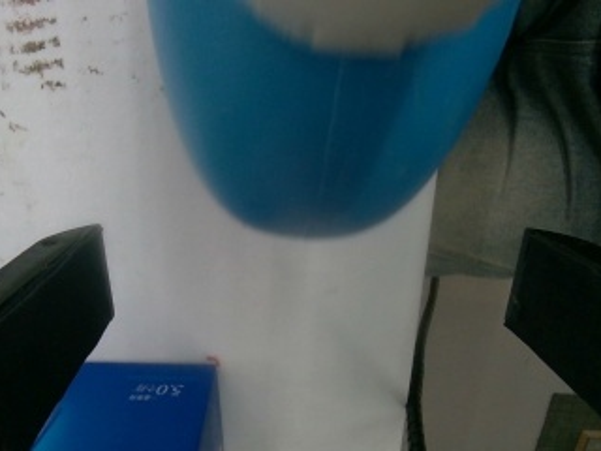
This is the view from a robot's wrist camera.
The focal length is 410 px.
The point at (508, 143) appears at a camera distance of 387 mm.
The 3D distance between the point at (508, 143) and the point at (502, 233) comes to 82 mm.
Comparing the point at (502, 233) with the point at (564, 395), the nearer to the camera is the point at (502, 233).
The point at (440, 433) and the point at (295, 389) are 1062 mm apart.
